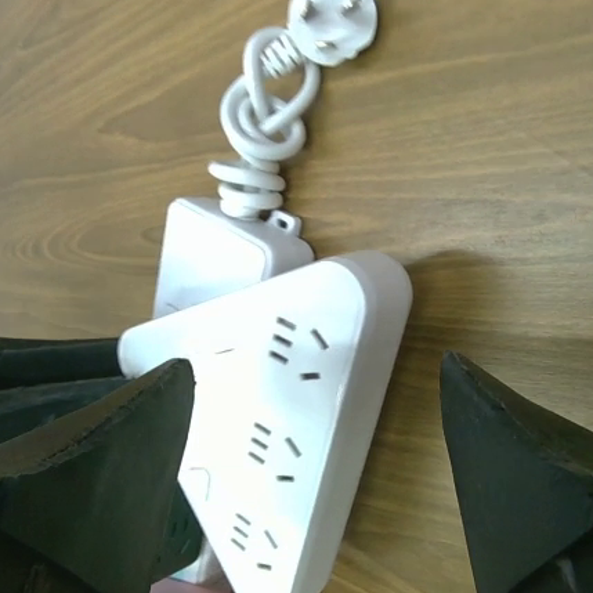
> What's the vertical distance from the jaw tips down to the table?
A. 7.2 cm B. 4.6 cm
A.
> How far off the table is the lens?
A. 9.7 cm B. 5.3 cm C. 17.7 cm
C.
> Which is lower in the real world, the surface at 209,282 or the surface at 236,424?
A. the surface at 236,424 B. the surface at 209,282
B.
